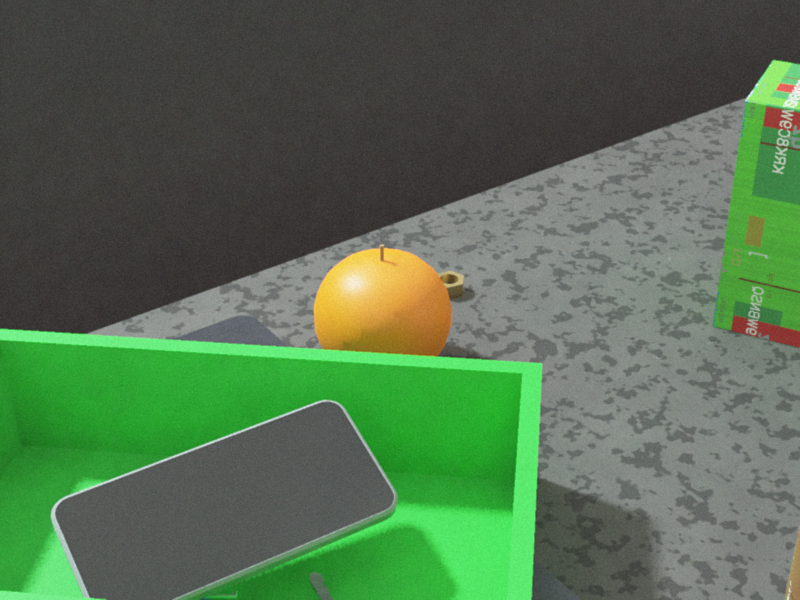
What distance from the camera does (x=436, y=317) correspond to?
0.758 meters

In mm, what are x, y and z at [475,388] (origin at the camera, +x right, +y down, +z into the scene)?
(39, 46, 677)

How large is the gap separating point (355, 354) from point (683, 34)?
94.2cm

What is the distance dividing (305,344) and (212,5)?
1.332ft

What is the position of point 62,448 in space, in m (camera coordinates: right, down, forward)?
(-0.191, 0.084, 0.733)

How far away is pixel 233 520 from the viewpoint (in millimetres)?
614

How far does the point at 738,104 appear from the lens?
1.144 metres

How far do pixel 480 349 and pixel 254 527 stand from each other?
0.827ft

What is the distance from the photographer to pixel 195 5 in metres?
1.094

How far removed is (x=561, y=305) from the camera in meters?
0.865

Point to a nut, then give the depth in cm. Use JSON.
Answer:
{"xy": [453, 283], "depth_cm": 88.3}

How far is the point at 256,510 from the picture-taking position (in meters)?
0.619

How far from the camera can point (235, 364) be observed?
0.687 meters

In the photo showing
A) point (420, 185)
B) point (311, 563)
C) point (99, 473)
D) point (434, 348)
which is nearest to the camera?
point (311, 563)

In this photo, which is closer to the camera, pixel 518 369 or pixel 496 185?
pixel 518 369

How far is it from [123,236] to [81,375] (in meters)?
0.463

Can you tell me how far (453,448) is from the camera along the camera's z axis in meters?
0.700

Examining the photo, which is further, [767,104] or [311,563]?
[767,104]
